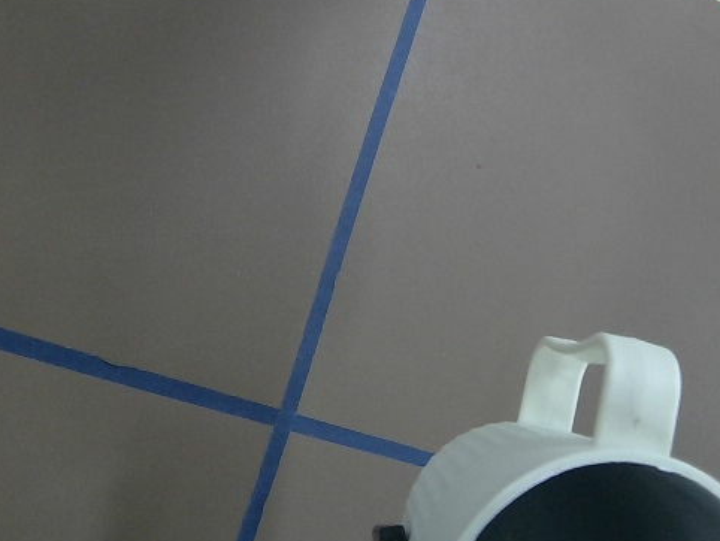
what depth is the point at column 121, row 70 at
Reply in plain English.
The estimated depth of the point at column 121, row 70 from the camera is 36.5 cm.
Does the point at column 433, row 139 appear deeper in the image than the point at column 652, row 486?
yes
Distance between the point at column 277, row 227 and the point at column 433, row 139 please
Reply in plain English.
Between the point at column 277, row 227 and the point at column 433, row 139, the distance is 11.6 cm.
